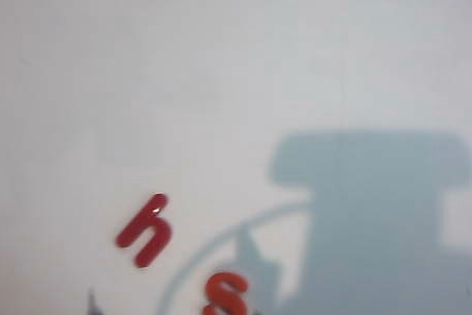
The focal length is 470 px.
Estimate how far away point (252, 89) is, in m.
0.243
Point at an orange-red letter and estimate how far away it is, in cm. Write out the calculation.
Position in the image: (225, 287)
Endpoints: (209, 300), (244, 301)
Size in the image = sqrt((244 - 209)^2 + (301 - 300)^2) = 35 px
Actual size ≈ 1.6 cm
Depth = focal length * actual size / size in the image = 470 * 1.6 / 35 = 21.5 cm
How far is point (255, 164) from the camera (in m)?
0.232
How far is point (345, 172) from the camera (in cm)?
22.2
